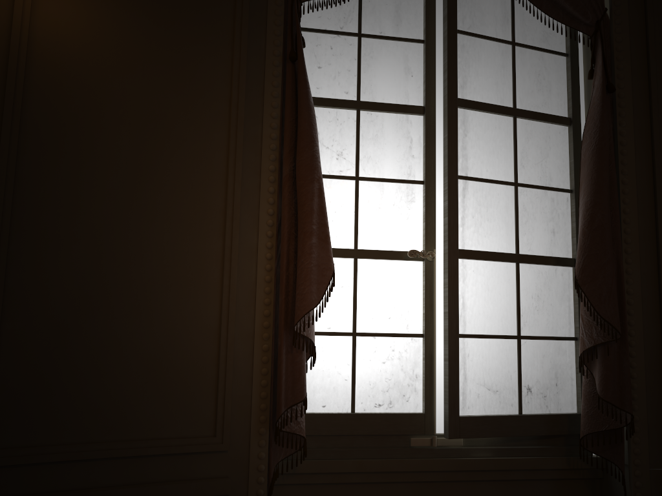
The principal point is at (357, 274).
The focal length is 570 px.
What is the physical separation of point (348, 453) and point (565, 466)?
2.86ft

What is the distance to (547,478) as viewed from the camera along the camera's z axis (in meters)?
2.30

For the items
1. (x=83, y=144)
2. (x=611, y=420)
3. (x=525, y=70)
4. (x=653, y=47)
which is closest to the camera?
(x=83, y=144)

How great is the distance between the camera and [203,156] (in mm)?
1914

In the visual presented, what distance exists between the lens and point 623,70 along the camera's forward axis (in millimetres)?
2269

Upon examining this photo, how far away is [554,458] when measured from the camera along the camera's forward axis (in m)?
2.27

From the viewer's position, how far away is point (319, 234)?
1891 mm

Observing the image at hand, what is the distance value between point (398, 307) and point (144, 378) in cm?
99

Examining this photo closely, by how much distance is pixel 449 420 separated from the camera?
213 centimetres

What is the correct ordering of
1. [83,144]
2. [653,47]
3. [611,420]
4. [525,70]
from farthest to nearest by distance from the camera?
1. [525,70]
2. [653,47]
3. [611,420]
4. [83,144]

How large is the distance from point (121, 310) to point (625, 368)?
1725 millimetres

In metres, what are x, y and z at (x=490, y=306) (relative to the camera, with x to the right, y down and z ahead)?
(0.53, 0.13, 2.27)

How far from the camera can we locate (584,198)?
217 centimetres

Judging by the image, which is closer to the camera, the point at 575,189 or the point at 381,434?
the point at 381,434

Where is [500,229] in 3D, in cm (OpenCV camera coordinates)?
(58, -18, 232)

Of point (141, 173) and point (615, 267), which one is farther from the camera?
point (615, 267)

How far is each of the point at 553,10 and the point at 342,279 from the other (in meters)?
1.40

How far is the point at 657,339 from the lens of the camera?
84.0 inches

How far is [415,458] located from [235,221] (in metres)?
1.12

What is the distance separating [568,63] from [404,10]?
76 cm

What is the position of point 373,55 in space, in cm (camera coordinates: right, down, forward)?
(7, -92, 241)

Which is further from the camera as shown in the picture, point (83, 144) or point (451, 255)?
point (451, 255)

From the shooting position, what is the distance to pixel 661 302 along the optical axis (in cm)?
213
